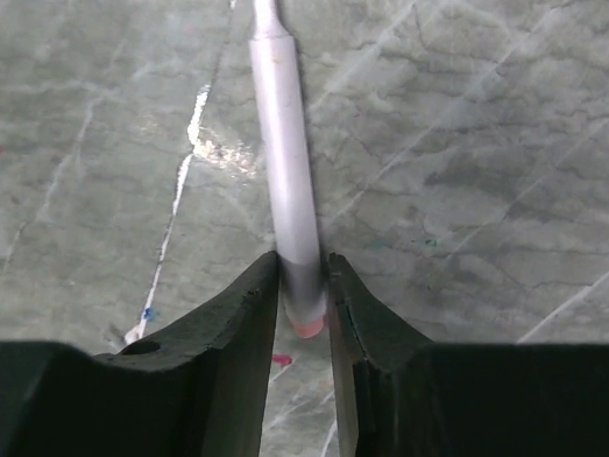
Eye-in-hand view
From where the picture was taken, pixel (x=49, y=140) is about 0.145 metres away.
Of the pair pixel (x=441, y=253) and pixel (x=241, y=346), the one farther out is pixel (x=441, y=253).
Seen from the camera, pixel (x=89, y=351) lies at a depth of 0.174 metres.
